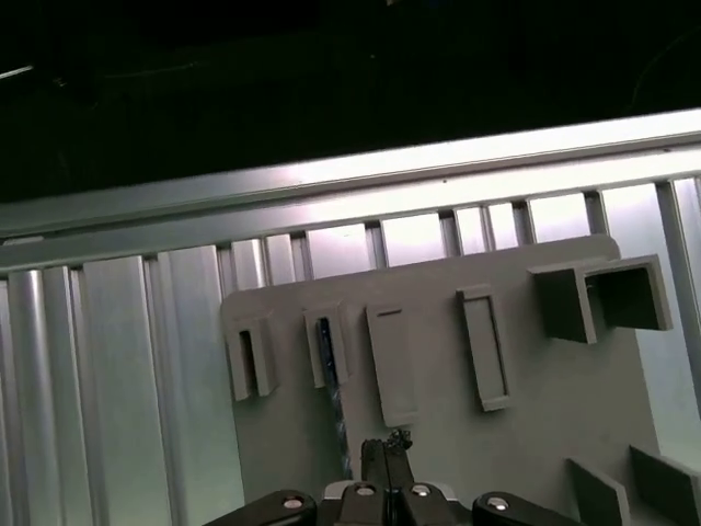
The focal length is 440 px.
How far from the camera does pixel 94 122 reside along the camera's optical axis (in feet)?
3.096

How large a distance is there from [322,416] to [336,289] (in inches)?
2.51

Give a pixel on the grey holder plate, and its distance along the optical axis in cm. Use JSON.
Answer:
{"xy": [547, 407], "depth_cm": 21.7}

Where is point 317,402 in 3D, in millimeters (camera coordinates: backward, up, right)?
(-217, -67, -16)

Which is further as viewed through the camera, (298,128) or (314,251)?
(298,128)

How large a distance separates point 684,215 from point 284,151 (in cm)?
80.4

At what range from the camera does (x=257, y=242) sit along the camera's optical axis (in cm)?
22.7

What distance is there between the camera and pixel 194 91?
95.2 centimetres

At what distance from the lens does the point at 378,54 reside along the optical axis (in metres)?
0.971

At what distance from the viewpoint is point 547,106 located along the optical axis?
0.960m

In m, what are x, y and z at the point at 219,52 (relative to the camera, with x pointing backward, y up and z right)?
(-0.961, 0.484, -0.288)

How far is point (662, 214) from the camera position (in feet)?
0.765

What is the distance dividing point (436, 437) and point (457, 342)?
4.9cm

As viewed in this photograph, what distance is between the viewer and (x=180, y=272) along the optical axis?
22.5cm

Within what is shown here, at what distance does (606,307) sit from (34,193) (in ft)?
3.649

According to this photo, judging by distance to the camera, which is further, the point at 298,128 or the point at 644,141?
the point at 298,128

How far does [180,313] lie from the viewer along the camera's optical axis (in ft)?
0.734

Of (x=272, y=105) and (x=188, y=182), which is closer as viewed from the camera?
(x=188, y=182)
